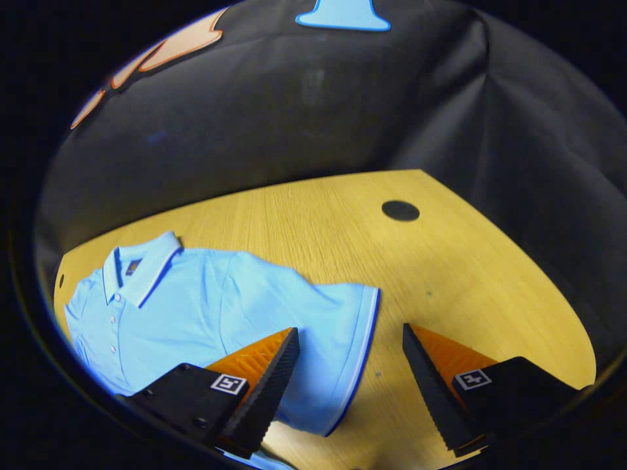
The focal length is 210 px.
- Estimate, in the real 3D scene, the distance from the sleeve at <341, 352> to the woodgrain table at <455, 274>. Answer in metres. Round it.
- That's roughly 0.14m.
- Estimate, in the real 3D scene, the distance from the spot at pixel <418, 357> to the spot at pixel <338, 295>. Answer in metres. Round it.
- That's roughly 0.09m.
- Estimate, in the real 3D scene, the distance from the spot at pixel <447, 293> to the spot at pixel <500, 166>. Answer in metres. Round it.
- That's roughly 0.53m.
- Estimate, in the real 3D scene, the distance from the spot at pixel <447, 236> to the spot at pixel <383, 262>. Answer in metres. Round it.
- That's roughly 0.10m.
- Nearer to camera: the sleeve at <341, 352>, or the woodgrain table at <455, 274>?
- Closer: the sleeve
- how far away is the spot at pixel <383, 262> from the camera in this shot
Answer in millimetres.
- Roughly 195mm.
